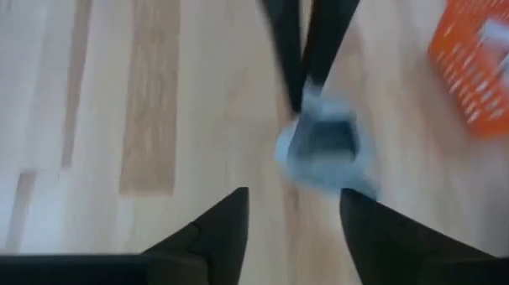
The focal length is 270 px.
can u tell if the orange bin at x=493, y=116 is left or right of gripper right
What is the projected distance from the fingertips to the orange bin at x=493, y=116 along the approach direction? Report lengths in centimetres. 8.6
